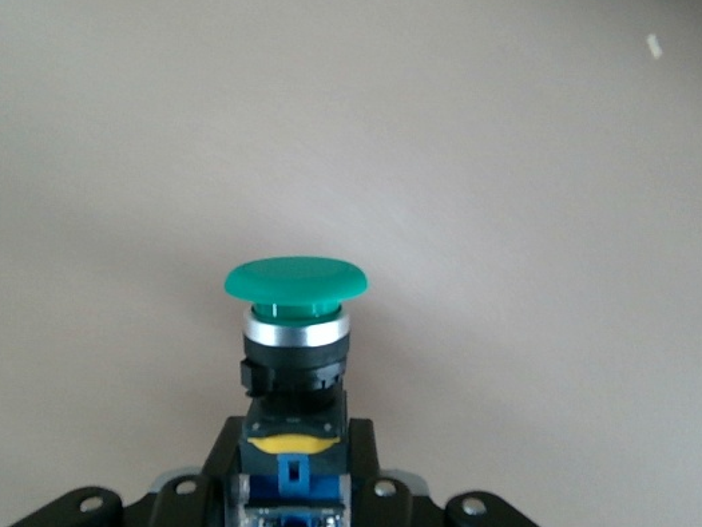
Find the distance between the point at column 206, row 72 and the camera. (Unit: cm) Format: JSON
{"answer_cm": 30.4}
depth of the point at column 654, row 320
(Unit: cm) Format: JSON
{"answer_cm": 31.2}
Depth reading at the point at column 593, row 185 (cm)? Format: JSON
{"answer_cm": 31.0}
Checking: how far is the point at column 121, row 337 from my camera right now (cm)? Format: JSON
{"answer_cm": 30.7}
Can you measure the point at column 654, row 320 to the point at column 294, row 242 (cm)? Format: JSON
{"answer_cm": 22.0}
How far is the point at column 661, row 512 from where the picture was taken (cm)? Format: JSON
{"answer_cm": 31.5}
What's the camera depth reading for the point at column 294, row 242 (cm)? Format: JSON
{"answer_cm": 30.8}
